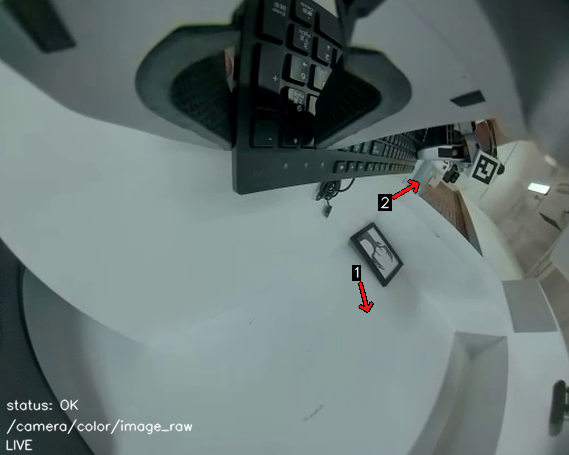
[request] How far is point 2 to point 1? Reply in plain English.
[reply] Somewhere around 39.1 inches.
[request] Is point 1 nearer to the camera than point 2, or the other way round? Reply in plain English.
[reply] Point 1 sits closer.
